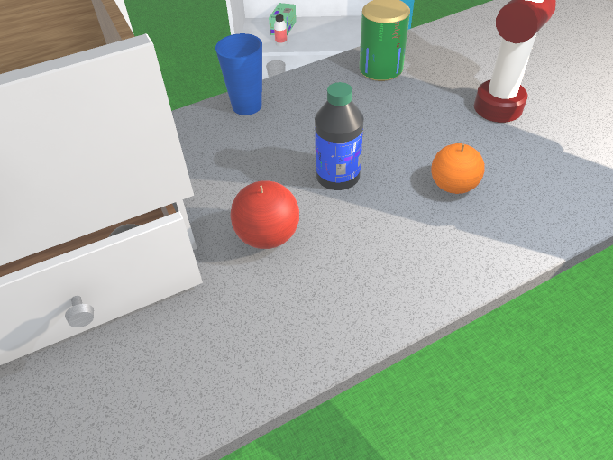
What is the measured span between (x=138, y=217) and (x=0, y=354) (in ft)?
0.746

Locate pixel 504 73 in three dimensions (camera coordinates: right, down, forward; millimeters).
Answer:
(280, -222, 757)

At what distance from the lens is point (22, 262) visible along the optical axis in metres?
0.641

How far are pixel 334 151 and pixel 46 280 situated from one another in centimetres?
36.4

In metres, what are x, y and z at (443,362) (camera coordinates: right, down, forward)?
(0.381, 0.366, 1.486)

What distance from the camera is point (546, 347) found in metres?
1.508

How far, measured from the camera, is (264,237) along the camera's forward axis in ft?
2.009

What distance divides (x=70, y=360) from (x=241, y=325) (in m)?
0.188

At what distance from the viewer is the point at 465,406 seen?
140.4 cm

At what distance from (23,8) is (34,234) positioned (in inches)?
8.85

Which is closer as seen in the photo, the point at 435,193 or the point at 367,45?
the point at 435,193

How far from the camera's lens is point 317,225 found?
681 mm

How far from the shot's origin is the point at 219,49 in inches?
30.75

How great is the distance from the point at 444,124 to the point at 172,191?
565mm

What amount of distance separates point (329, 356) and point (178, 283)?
0.616 ft

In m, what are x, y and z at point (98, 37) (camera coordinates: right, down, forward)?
(-0.188, -0.175, 0.470)

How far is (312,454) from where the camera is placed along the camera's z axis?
1333mm

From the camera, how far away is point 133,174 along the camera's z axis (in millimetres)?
322

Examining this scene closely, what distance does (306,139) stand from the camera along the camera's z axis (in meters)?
0.794
